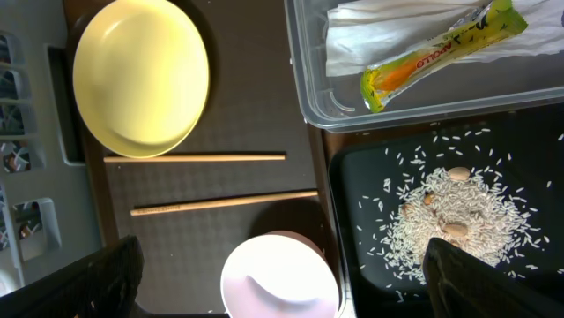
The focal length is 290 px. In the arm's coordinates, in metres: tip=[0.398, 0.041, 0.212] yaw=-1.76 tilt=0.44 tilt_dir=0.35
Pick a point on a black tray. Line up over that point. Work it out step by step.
Black tray: pixel (525, 132)
Where the gripper would land: (327, 180)
Gap right in the image ~ 0.179 m
Gap up in the image ~ 0.052 m
Image right, in the arm's axes = (cos(yaw), sin(yaw)) = (cos(-1.76), sin(-1.76)) = (-0.188, -0.982)
Image up, in the arm's axes = (-sin(yaw), cos(yaw)) = (0.982, -0.188)
Move = gap right * image right + gap up * image up = 0.179 * (-0.188, -0.982) + 0.052 * (0.982, -0.188) = (0.017, -0.186) m
Target = tip + move = (0.398, 0.041) + (0.017, -0.186) = (0.415, -0.145) m
Distance to move = sqrt(0.017**2 + (-0.186)**2) = 0.187 m
Lined up to begin with (within 0.02 m)? 0.187 >= 0.02, so no
